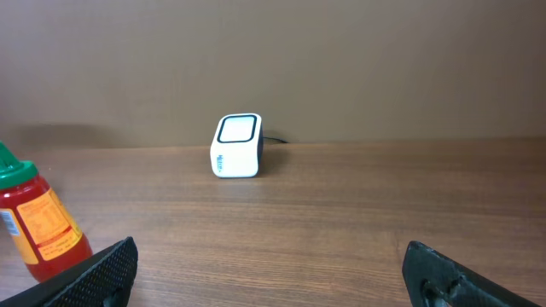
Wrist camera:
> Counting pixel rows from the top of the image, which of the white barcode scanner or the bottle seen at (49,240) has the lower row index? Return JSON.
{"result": "the white barcode scanner"}
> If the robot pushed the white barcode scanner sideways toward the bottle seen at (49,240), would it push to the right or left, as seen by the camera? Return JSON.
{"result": "left"}
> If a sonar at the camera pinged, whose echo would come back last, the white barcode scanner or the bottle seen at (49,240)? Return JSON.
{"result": "the white barcode scanner"}
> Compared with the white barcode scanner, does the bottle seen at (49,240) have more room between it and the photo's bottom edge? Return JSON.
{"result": "no"}
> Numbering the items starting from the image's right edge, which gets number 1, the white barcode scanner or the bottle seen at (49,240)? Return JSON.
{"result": "the white barcode scanner"}
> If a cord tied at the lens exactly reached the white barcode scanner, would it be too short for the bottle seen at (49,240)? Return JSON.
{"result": "no"}
